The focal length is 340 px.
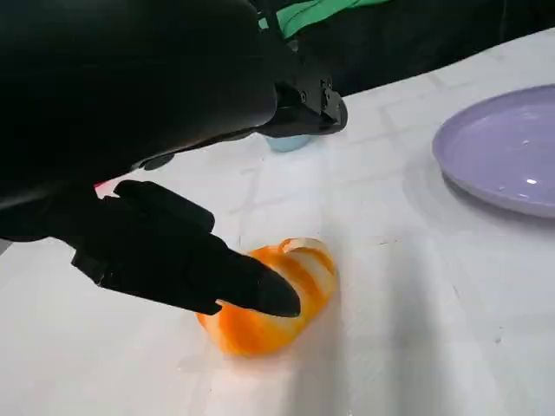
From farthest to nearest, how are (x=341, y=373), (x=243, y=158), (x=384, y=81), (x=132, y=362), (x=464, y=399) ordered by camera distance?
(x=384, y=81), (x=243, y=158), (x=132, y=362), (x=341, y=373), (x=464, y=399)

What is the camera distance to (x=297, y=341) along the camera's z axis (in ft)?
0.756

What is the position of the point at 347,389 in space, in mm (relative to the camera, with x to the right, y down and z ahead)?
(37, 104, 194)

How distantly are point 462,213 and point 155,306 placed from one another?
10.89 inches

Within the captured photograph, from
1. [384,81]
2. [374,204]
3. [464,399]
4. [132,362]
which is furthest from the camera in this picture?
[384,81]

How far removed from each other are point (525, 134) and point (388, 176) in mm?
130

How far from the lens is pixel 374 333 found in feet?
0.714

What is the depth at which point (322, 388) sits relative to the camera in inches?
7.83

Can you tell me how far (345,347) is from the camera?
216 mm

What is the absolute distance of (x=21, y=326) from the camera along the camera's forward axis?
34.7cm

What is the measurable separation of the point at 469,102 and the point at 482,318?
0.322 meters

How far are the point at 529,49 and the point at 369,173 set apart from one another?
348 millimetres

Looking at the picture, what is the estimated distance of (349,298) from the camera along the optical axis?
9.68 inches

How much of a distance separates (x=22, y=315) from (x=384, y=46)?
0.790 meters

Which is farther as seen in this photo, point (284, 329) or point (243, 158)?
point (243, 158)

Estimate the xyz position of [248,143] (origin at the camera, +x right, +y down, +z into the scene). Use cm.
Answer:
(-5.5, -10.7, 55.6)

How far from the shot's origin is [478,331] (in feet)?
0.645

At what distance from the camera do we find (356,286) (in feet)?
0.829

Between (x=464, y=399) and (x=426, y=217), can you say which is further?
(x=426, y=217)

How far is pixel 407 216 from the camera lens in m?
0.297

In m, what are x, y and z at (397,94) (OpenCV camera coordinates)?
(0.177, -0.178, 0.523)

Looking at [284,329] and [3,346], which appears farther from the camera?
[3,346]

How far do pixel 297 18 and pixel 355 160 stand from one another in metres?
0.575
